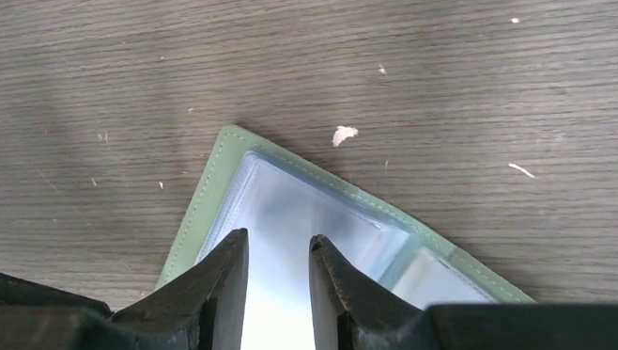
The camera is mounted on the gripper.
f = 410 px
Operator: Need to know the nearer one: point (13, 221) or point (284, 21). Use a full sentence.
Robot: The nearer to the camera, of point (13, 221) and point (284, 21), is point (284, 21).
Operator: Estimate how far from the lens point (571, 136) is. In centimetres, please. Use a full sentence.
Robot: From the lens, point (571, 136) is about 14.4 cm away.
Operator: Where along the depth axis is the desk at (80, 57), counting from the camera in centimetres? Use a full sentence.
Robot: In this image, the depth of the desk at (80, 57) is roughly 17.0 cm.
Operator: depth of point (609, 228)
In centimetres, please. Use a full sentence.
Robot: The camera sees point (609, 228) at a depth of 14.9 cm.
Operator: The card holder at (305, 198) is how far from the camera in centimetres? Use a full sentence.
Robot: The camera is separated from the card holder at (305, 198) by 16.0 cm.
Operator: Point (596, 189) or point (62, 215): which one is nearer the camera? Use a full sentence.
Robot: Checking point (596, 189) against point (62, 215), the one with less depth is point (596, 189).
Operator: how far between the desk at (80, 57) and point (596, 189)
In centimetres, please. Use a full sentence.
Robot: The desk at (80, 57) and point (596, 189) sit about 20.7 cm from each other.
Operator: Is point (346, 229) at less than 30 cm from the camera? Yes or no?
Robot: yes
